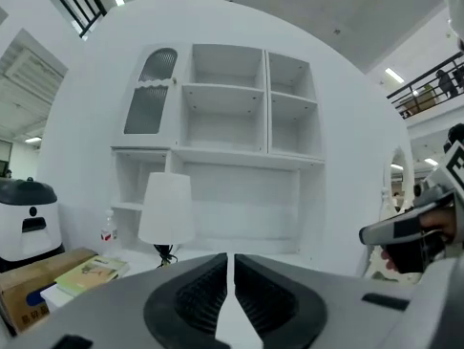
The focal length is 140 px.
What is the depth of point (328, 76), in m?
0.94
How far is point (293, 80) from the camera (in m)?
0.84
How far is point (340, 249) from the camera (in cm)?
86.3
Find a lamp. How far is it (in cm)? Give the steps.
Position in the image: (166, 209)
Endpoints: (140, 219), (193, 219)
Apparent span = 193 - 140 = 53 px
Actual span ≈ 13.5 cm
Depth = focal length · actual span / apparent span = 140 · 13.5 / 53 = 35.7 cm
